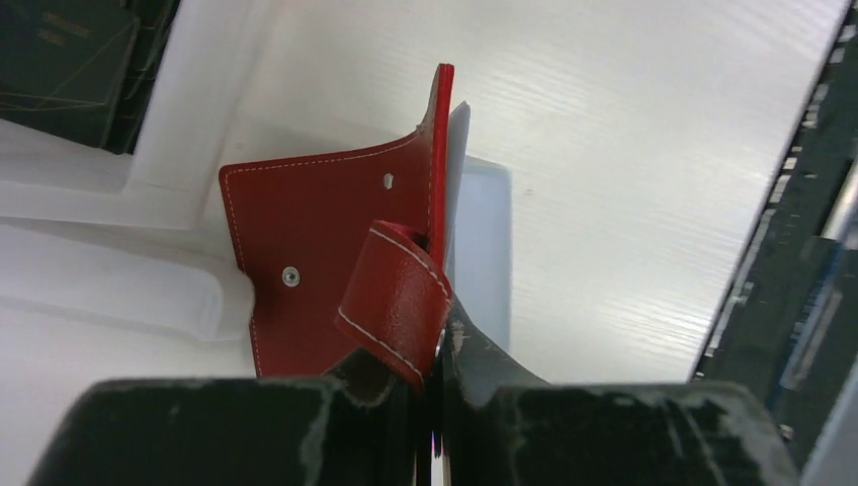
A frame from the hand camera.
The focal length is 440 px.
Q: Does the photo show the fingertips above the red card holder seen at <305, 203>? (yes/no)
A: no
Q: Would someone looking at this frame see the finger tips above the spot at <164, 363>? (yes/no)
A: yes
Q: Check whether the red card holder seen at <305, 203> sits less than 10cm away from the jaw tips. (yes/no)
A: yes
